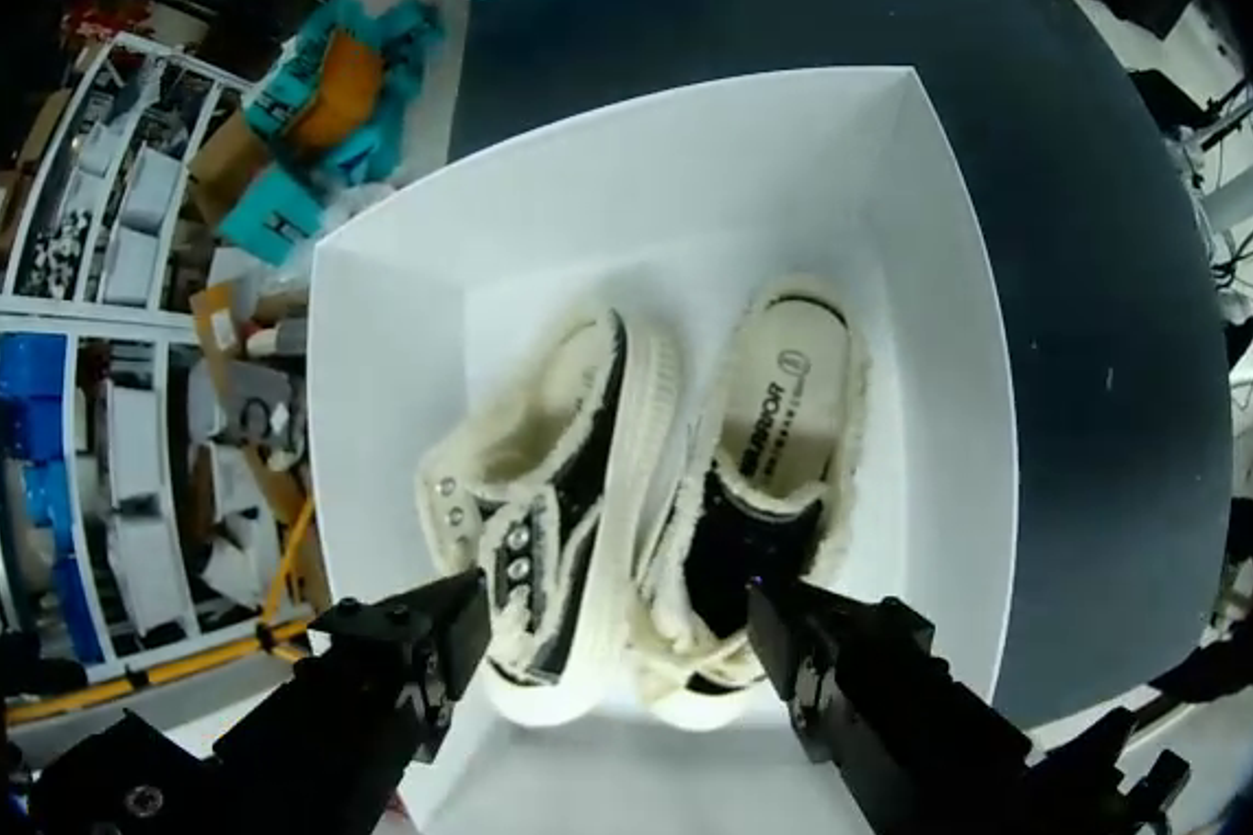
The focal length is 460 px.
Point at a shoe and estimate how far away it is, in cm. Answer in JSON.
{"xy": [529, 494], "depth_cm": 19.3}
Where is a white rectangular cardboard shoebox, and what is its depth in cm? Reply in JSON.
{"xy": [671, 202], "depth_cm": 22.5}
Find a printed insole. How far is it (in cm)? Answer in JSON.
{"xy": [553, 399], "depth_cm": 27.3}
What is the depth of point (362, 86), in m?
1.077
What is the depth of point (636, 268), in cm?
28.6
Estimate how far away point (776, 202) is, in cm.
22.5
